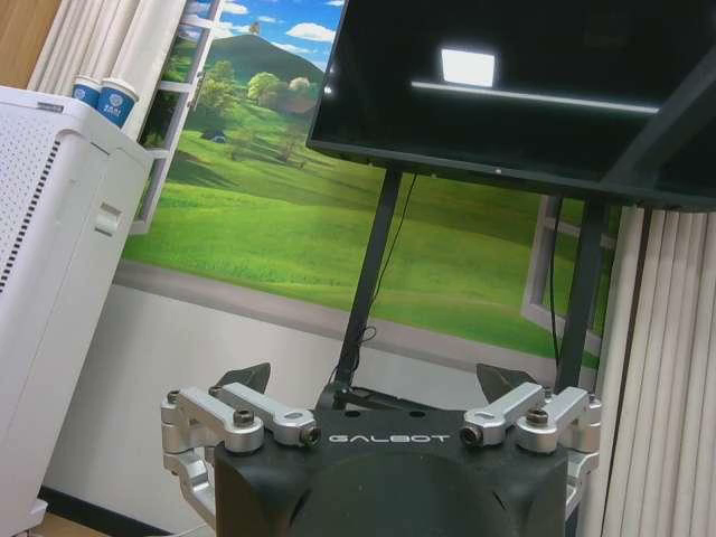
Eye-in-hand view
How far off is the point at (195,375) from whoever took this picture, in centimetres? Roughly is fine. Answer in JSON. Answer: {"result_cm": 130}
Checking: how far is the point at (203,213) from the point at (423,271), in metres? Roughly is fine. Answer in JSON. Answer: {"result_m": 0.72}
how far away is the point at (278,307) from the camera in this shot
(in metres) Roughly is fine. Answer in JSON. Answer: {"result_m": 1.31}
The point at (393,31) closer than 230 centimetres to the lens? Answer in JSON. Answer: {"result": true}
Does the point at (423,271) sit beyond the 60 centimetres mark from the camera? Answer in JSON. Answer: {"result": true}
